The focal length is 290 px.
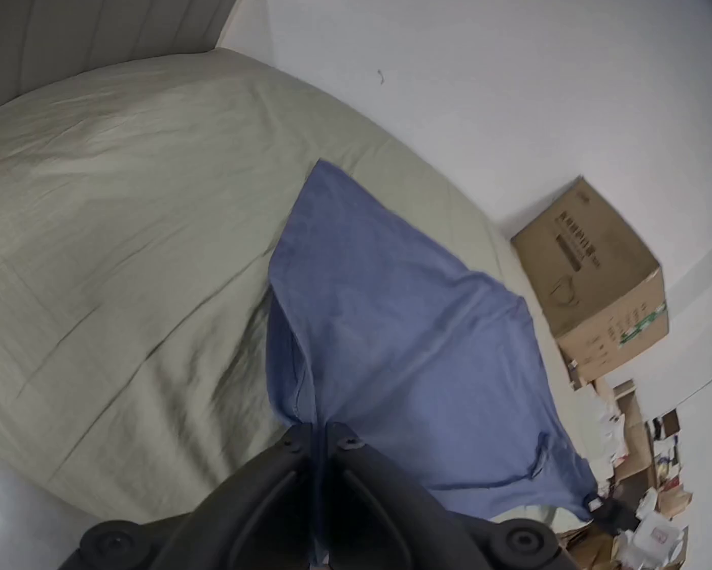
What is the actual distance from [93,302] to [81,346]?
35 mm

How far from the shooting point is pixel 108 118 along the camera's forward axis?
9.88 inches

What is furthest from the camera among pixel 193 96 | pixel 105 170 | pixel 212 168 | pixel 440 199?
pixel 440 199

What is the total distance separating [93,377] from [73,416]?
1.19 inches

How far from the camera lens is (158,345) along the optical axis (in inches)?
6.54

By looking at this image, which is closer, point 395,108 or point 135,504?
point 135,504

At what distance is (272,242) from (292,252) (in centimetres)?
2.5

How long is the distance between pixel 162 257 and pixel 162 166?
13.9cm

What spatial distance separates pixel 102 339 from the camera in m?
0.140

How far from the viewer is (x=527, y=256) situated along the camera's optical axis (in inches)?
46.03

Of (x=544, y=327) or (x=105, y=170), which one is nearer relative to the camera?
(x=105, y=170)

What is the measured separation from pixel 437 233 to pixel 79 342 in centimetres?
61.7

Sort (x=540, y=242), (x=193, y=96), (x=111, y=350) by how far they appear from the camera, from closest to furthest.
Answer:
(x=111, y=350) → (x=193, y=96) → (x=540, y=242)

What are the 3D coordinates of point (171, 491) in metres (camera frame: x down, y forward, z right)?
(0.124, 0.118, -0.108)

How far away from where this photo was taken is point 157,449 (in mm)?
128

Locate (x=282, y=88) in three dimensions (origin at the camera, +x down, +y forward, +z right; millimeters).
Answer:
(-568, 687, -188)

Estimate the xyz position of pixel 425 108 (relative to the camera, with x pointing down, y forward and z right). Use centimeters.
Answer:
(-66.2, 95.2, 27.7)

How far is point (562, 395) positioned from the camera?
66.7cm

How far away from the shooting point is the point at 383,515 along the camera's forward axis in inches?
2.16

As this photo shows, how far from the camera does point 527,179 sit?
1.095m

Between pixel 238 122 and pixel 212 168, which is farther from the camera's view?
pixel 238 122

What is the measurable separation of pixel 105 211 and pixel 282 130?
37.4cm

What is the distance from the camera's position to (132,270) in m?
0.181
